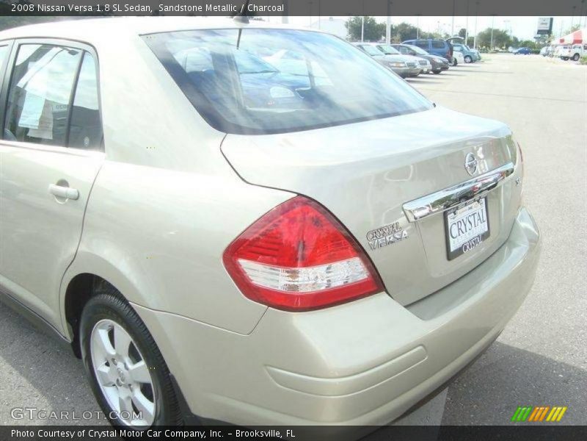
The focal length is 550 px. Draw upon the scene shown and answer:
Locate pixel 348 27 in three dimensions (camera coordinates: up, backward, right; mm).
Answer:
(27945, -79625, 7931)

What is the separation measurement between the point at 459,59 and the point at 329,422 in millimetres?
51322

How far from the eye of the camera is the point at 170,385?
2014 mm

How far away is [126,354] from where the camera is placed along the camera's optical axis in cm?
220

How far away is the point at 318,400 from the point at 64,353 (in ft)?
6.58

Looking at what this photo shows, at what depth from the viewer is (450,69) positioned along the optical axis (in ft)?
127

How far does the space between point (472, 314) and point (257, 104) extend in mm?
1161

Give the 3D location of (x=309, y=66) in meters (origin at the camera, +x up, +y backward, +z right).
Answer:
(0.75, -2.68, 0.08)

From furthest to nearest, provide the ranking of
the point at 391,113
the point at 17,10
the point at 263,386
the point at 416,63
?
the point at 416,63 > the point at 17,10 > the point at 391,113 > the point at 263,386

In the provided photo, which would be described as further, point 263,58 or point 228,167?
point 263,58

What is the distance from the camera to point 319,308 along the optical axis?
169 cm

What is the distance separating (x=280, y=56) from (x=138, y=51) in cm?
72

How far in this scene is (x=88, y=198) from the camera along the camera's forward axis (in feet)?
7.07

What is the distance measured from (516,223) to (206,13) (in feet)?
12.0

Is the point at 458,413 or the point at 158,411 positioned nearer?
the point at 158,411

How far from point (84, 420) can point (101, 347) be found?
1.54ft

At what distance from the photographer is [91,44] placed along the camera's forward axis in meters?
2.35

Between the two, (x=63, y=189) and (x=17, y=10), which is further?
(x=17, y=10)

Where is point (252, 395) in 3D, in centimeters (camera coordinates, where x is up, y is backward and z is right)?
(-56, -178, -13)

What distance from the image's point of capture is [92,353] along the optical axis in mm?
2414

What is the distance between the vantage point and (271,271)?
1.69 meters

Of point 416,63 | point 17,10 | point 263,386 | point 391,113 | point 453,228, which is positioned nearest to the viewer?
point 263,386

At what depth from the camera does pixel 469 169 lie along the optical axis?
2104 mm
